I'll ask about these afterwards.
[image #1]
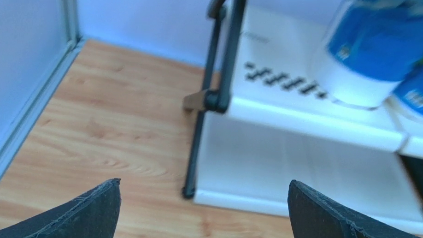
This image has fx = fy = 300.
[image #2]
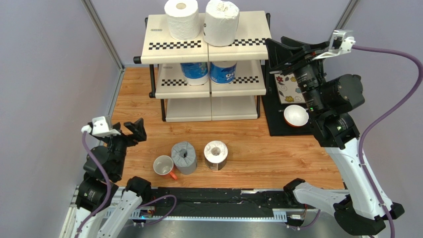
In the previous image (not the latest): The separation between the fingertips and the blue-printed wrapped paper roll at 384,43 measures 297 millimeters.
